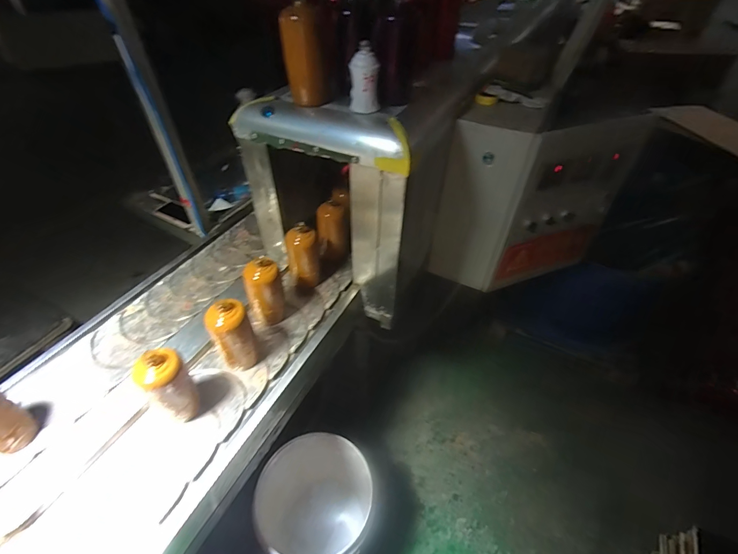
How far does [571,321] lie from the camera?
1457 mm

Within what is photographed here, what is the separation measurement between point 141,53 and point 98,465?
35.07 inches

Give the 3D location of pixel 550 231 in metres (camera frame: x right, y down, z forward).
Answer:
(0.507, -0.127, 1.018)

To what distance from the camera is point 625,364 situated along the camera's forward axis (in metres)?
1.327

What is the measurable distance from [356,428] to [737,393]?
4.336 ft

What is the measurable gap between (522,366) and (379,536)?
822mm

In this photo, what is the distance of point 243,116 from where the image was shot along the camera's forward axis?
2.545ft

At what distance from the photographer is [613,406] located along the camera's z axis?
1.307 m

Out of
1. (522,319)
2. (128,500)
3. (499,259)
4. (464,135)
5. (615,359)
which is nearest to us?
(128,500)

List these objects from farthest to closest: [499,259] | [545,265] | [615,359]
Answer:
[615,359] > [545,265] > [499,259]

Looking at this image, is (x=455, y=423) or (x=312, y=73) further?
(x=455, y=423)

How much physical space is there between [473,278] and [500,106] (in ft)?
1.561

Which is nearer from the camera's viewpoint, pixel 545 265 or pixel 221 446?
pixel 221 446

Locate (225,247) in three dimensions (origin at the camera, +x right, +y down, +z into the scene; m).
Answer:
(-0.438, -0.089, 1.108)

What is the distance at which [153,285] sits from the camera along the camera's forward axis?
970 millimetres

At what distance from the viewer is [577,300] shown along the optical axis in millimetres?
1448

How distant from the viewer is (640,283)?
133.5 centimetres

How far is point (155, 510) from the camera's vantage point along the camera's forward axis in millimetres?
619

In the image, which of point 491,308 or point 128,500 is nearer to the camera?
point 128,500

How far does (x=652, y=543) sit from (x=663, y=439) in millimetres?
310

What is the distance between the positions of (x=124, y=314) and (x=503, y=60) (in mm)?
1176

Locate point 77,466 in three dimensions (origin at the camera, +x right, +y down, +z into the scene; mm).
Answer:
(-531, 344, 662)

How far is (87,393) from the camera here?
0.753 metres
